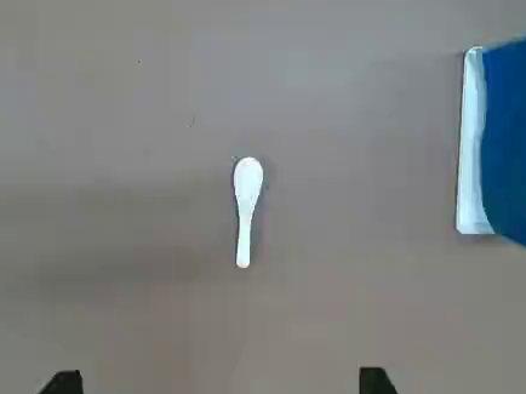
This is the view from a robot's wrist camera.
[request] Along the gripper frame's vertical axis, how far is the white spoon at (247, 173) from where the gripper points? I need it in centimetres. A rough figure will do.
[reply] up: 5 cm
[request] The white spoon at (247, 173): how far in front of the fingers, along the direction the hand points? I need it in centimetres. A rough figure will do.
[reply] about 45 cm
